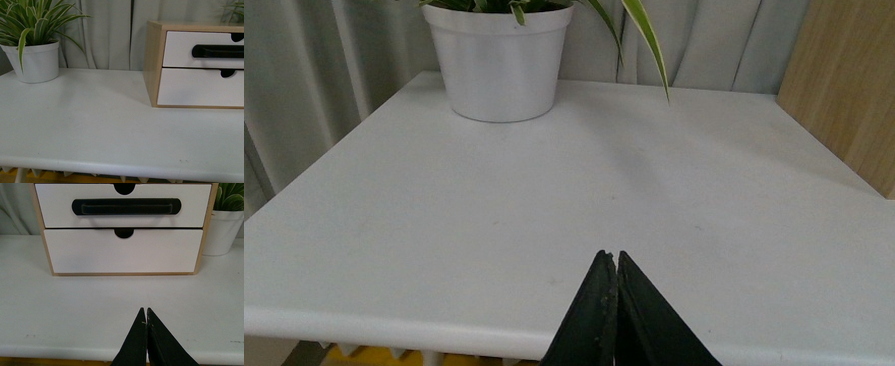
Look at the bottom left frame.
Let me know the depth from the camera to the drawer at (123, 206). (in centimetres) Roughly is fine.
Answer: 30cm
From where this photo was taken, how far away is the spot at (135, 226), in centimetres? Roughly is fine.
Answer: 34cm
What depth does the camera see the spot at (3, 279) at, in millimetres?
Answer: 409mm
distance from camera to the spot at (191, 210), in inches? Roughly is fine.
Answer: 13in
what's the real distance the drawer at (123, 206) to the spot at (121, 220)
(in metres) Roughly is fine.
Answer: 0.04m
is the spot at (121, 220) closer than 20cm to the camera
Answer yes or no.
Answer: no
